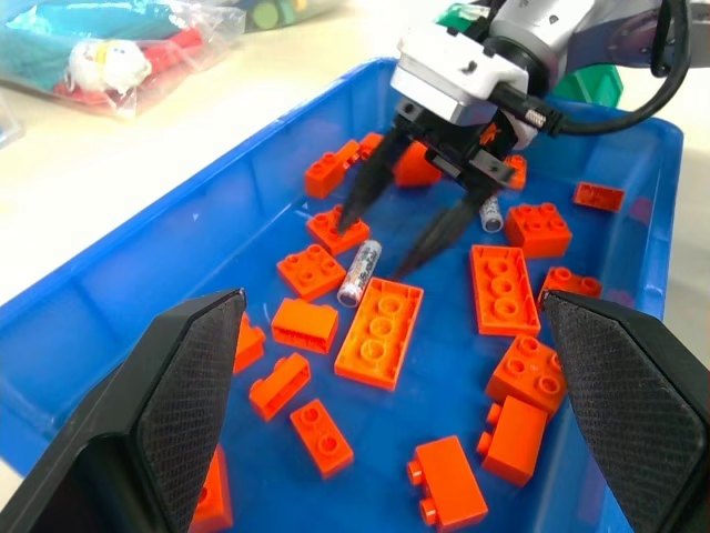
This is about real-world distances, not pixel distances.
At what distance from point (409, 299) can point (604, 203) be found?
16.5cm

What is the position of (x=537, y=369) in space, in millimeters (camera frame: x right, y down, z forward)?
(81, 44, 194)

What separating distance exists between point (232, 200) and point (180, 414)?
210 mm

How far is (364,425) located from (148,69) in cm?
41.5

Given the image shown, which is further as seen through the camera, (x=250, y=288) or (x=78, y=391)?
(x=250, y=288)

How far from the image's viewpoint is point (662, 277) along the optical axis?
0.600ft

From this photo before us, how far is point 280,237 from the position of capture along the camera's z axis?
0.285 meters

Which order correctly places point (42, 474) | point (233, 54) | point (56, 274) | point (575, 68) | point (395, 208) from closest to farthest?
point (42, 474), point (56, 274), point (575, 68), point (395, 208), point (233, 54)

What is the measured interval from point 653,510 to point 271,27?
2.204 feet

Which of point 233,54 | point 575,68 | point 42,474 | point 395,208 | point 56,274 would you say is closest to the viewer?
point 42,474

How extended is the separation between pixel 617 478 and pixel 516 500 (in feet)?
0.376

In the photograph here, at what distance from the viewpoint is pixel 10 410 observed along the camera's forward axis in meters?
0.153

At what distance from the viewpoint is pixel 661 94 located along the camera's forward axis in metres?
0.194

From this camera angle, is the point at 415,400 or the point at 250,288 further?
the point at 250,288

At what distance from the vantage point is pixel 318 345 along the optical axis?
221 mm

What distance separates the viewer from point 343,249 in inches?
10.75

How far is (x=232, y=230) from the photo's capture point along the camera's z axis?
268 millimetres

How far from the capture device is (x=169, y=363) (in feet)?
0.217

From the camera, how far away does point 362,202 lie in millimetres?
271

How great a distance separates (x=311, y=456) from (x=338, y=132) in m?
0.237

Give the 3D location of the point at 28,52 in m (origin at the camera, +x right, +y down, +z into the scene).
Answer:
(-0.312, -0.209, 0.408)

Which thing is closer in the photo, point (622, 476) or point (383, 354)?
point (622, 476)

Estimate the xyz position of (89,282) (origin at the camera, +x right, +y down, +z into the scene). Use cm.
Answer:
(-12.3, 0.5, 19.9)
